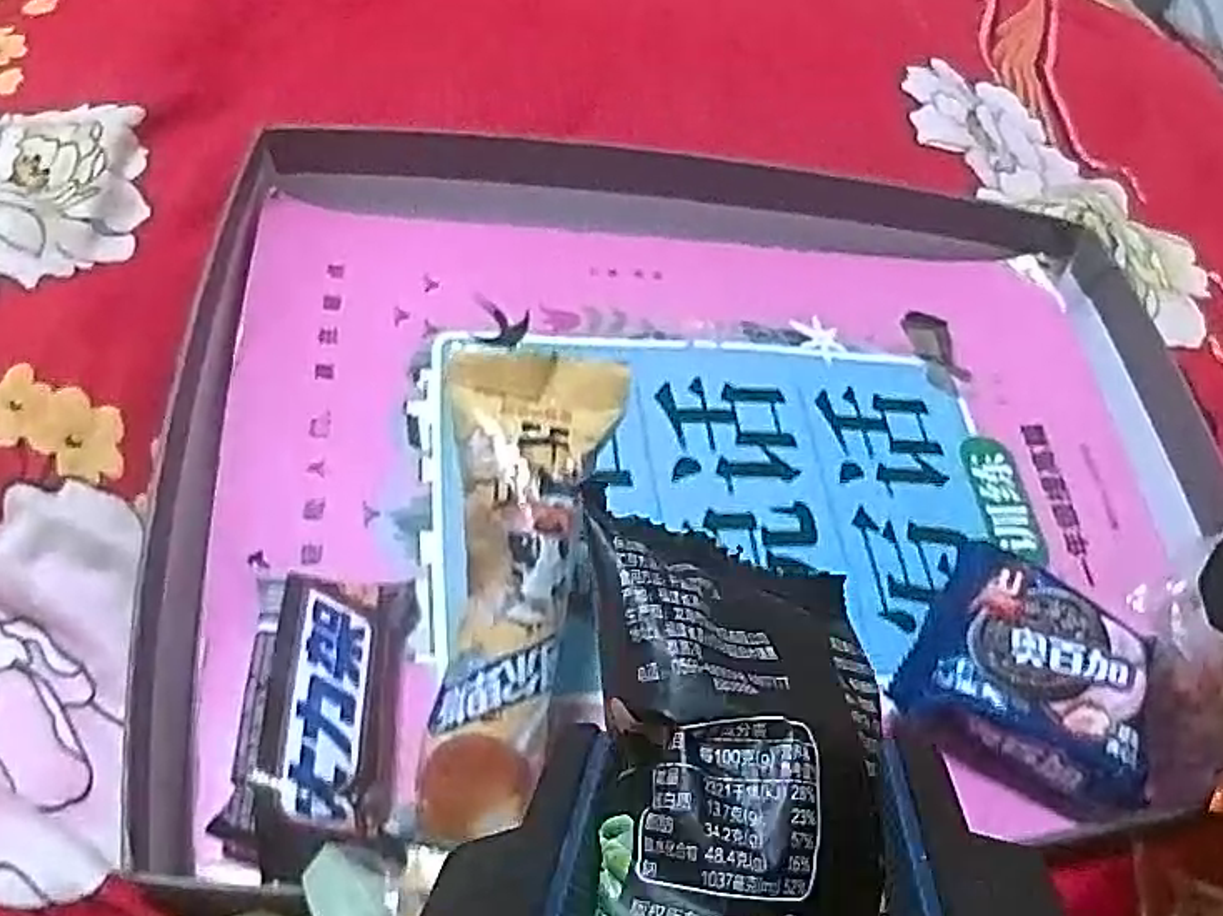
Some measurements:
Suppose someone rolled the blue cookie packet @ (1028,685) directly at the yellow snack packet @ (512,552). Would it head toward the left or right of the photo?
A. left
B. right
A.
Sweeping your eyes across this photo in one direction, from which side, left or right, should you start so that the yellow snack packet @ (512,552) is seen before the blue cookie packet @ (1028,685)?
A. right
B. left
B.
